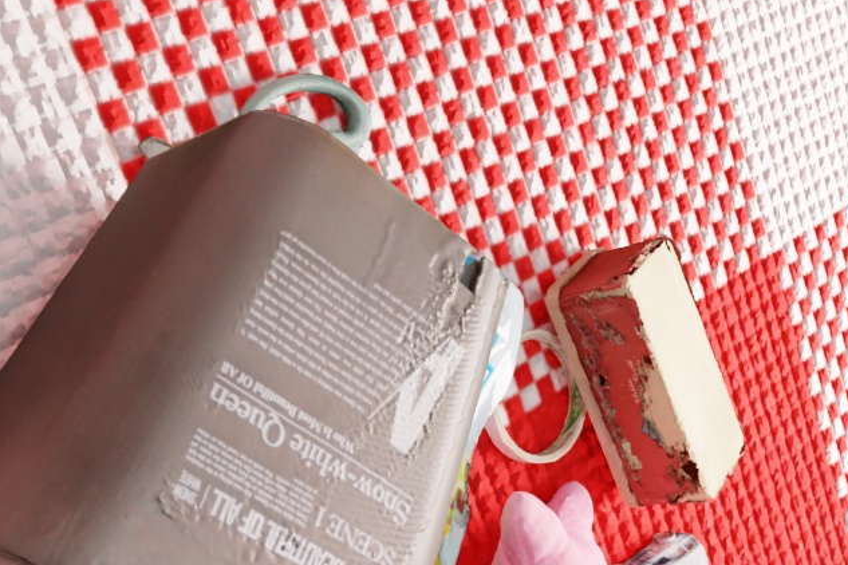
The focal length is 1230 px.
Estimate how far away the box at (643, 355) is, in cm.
80.7
